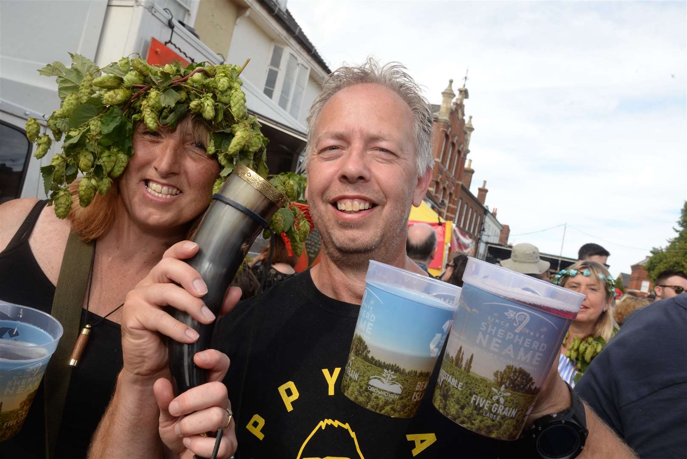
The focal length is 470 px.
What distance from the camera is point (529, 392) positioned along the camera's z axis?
1115mm

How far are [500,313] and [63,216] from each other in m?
1.98

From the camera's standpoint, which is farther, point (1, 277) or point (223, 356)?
point (1, 277)

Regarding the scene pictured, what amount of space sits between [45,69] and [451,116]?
4239 centimetres

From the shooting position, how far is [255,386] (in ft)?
5.90

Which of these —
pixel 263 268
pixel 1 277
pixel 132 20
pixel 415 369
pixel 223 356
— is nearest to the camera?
pixel 415 369

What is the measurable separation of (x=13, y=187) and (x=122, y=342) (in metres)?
4.36

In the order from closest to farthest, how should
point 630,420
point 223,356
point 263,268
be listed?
point 223,356 < point 630,420 < point 263,268

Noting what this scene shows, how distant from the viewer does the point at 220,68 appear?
2182 mm

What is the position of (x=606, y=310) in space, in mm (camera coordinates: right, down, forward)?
(2857, 874, 5055)

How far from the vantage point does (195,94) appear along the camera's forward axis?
2148mm

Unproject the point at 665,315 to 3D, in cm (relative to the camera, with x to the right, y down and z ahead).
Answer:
(134, 36, 194)

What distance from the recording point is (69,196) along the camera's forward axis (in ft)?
7.09

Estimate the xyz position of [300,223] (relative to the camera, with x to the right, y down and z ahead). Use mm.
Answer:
(-236, -32, 2570)

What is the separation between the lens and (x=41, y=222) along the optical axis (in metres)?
2.32

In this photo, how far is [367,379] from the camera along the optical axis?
1220mm

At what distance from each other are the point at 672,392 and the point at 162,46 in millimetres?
8163

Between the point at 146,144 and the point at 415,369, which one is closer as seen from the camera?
the point at 415,369

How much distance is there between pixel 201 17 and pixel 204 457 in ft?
42.6

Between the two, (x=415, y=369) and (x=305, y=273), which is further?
(x=305, y=273)

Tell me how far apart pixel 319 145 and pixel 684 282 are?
26.4 ft

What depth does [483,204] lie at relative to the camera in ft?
206

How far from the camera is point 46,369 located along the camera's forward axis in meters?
1.98
